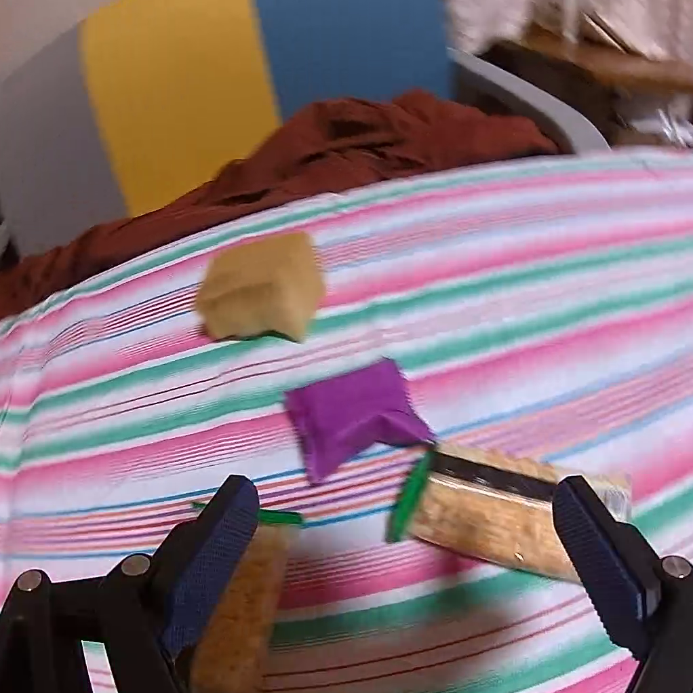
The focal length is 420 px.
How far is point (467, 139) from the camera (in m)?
0.496
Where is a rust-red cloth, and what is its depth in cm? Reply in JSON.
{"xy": [336, 143], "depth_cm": 48.4}
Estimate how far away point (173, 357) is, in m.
0.266
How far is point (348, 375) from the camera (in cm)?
21.6
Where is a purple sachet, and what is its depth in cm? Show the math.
Location: (347, 413)
Edge pixels: (300, 438), (408, 399)
Size in pixels = sqrt((408 - 300)^2 + (438 - 399)^2) = 115 px
Physical size: about 5.8 cm
Depth = focal length * physical size / size in pixels = 420 * 5.8 / 115 = 21.2 cm
